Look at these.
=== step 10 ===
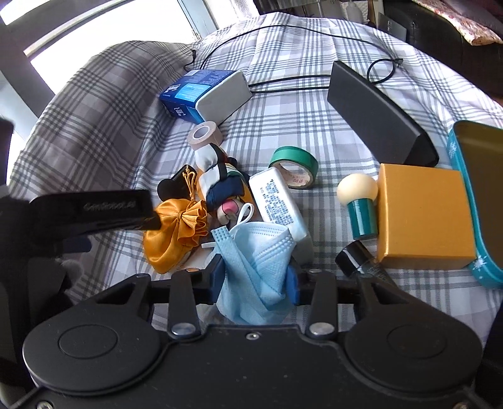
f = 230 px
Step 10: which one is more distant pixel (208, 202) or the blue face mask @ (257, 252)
Pixel (208, 202) is more distant.
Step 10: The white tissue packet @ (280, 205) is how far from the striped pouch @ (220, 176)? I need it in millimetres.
They're about 74 mm apart.
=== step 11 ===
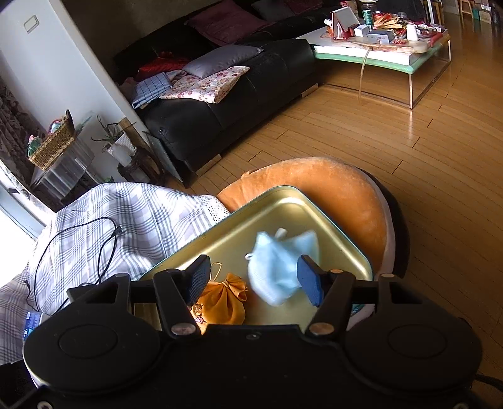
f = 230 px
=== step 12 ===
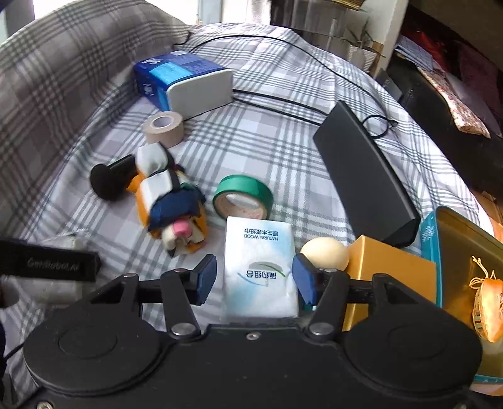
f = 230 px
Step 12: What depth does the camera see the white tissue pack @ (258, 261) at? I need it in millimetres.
It's about 133 mm away.
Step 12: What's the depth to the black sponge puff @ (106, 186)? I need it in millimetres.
192 mm from the camera.
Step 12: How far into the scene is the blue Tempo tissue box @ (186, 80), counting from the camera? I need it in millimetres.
Maybe 250 mm.
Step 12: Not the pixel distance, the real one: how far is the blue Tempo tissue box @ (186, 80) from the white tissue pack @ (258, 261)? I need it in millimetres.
They're about 234 mm apart.
